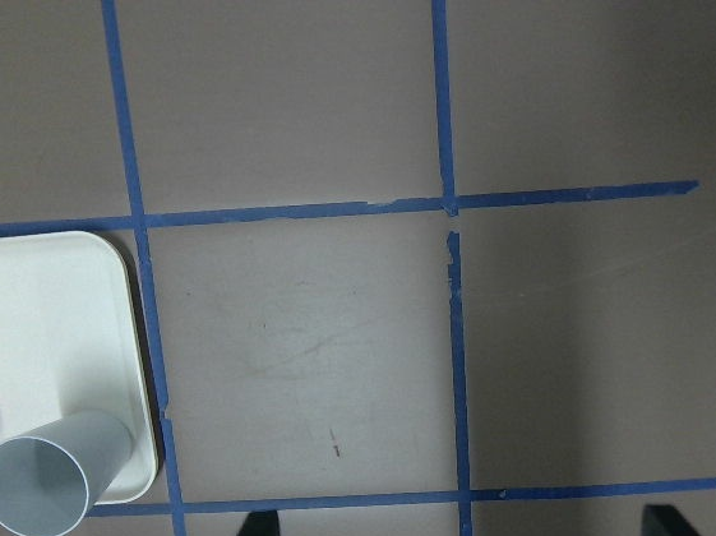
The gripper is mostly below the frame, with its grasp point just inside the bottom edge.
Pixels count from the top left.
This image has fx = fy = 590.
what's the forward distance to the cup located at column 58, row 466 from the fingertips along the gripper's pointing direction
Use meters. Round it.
0.29 meters
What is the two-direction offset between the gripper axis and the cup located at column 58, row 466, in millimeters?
left 291 millimeters, then down 100 millimeters
